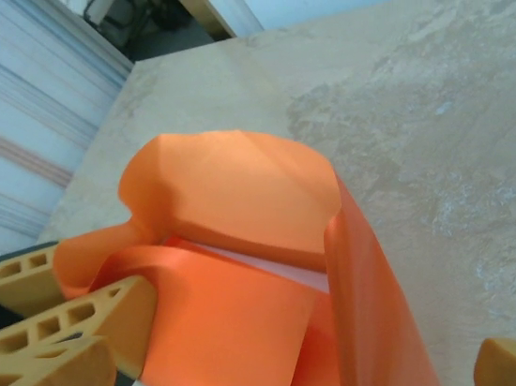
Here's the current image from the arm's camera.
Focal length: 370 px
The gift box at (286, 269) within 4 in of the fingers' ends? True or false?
True

